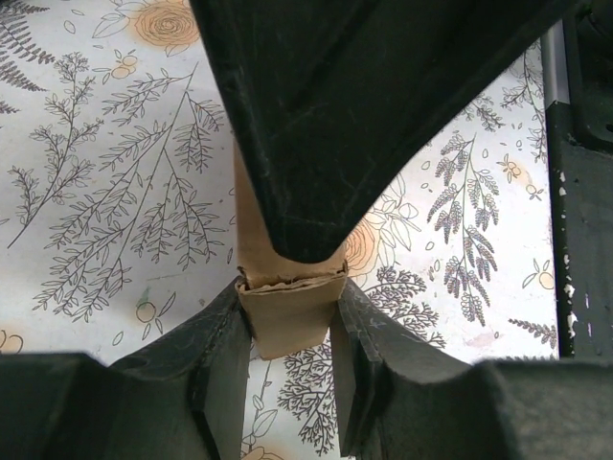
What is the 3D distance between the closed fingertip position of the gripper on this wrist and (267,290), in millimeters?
52

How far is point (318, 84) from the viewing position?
0.063 metres

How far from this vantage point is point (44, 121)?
209 mm

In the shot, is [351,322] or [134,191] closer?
[351,322]

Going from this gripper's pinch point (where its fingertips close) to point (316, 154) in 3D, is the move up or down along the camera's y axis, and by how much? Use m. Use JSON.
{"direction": "up", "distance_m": 0.033}

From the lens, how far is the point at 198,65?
0.237 m

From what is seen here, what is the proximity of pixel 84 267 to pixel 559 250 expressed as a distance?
224 mm

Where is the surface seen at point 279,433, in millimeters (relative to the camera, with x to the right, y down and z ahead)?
(-10, 78, 155)

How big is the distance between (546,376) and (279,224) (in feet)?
0.168

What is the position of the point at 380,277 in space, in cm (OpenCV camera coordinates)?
(3.4, 2.2, 18.9)

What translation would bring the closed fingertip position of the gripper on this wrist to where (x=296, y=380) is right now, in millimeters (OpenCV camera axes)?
(0, 40, 16)

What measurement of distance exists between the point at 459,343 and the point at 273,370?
0.266 ft

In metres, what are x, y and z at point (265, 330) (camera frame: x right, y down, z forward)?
(-0.013, 0.031, 0.126)

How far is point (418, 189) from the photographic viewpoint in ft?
0.700

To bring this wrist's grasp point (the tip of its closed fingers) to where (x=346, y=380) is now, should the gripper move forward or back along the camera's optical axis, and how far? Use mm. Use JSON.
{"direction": "back", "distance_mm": 52}

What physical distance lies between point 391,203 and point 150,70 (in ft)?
0.504

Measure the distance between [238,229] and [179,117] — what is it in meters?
0.140

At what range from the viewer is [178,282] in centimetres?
17.8

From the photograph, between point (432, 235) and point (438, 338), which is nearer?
point (438, 338)

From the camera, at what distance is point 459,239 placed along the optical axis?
0.663 ft

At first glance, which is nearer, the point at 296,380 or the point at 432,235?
the point at 296,380

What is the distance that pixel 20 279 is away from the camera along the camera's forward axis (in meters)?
0.172

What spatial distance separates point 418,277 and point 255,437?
9.8 centimetres

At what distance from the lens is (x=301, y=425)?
15.7 cm

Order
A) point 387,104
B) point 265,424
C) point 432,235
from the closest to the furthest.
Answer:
point 387,104 → point 265,424 → point 432,235

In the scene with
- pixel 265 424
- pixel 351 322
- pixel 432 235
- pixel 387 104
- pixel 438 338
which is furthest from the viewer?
pixel 432 235

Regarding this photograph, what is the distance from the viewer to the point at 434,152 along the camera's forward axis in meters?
0.225
